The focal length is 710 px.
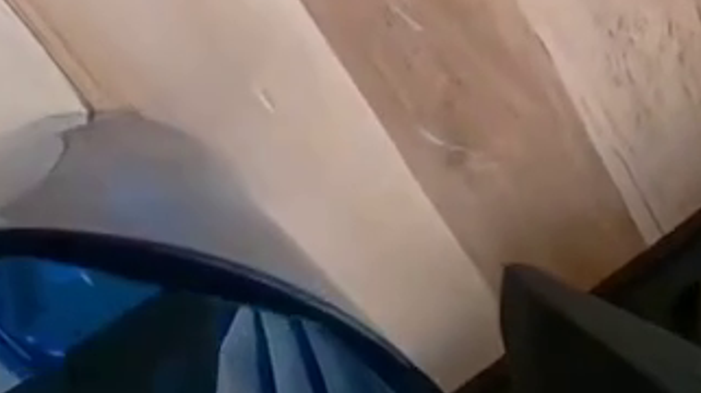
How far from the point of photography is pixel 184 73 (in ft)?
0.512

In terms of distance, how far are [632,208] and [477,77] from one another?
60mm

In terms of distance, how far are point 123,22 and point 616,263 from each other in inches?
5.65

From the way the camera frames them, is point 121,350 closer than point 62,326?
Yes

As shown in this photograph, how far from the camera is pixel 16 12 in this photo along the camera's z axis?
14.3 centimetres

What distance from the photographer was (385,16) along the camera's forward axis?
0.163 m

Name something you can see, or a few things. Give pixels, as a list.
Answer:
- cup [31,365]

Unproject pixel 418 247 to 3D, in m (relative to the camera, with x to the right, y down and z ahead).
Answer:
(0.017, 0.013, 0.184)

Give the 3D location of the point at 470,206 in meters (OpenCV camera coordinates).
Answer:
(0.030, 0.002, 0.184)

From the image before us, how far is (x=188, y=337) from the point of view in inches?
3.25

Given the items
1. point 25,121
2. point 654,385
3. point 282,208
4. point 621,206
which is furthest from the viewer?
point 621,206

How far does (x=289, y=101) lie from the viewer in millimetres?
164

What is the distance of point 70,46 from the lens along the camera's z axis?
0.148 meters

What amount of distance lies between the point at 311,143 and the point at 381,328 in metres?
0.054

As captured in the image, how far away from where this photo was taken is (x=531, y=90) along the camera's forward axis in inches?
7.01

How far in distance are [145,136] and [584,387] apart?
0.107 m

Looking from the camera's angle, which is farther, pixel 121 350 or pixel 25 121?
pixel 25 121

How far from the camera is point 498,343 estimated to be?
0.198 metres
